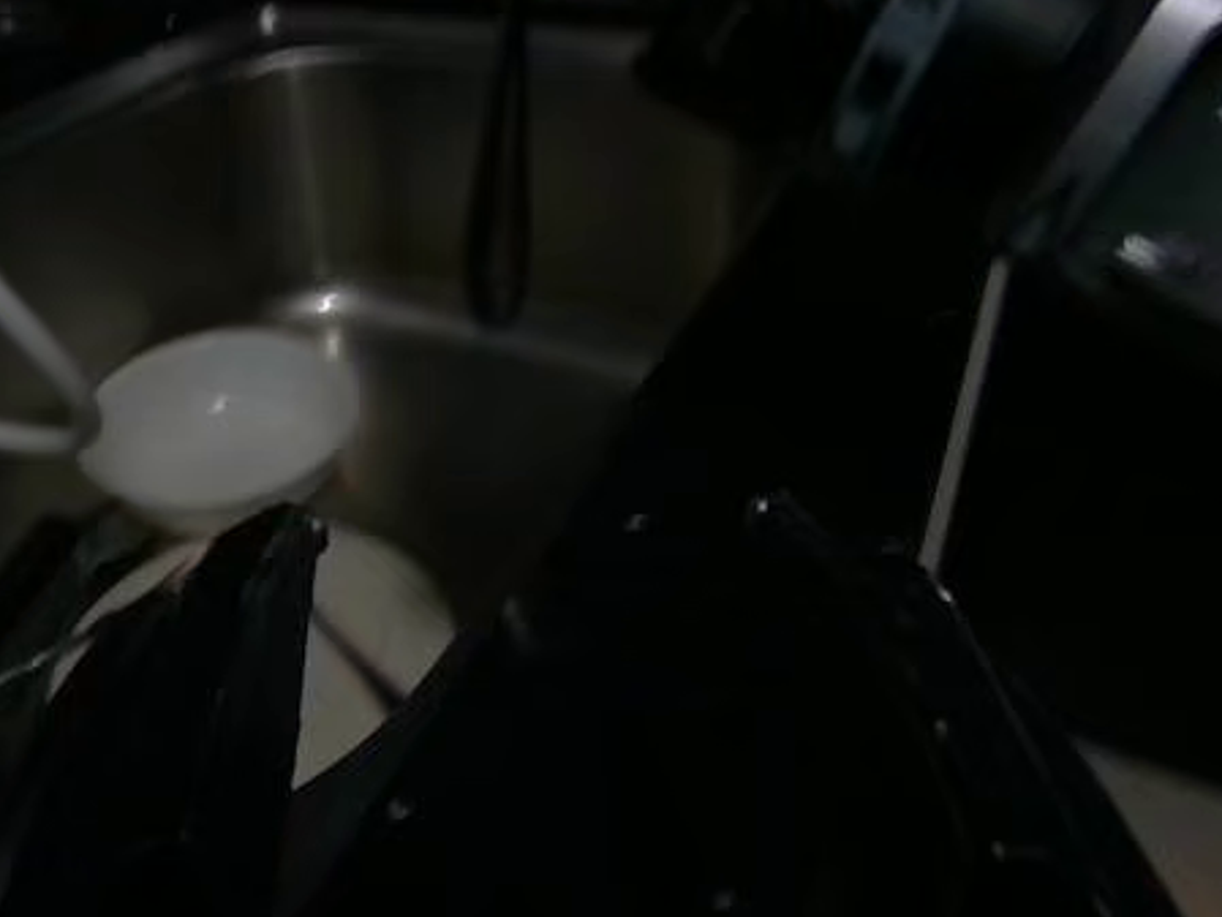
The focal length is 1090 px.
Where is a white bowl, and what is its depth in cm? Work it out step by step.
Location: (224, 425)
Opposite edges: (92, 479), (349, 375)
Span in pixels = √((349 - 92)² + (479 - 375)²) = 277 px
Physical span ≈ 14.6 cm
Depth = focal length · physical span / span in pixels = 1090 · 14.6 / 277 = 57.5 cm
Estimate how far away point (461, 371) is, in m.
0.653
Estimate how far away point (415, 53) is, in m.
0.640
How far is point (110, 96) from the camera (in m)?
0.575
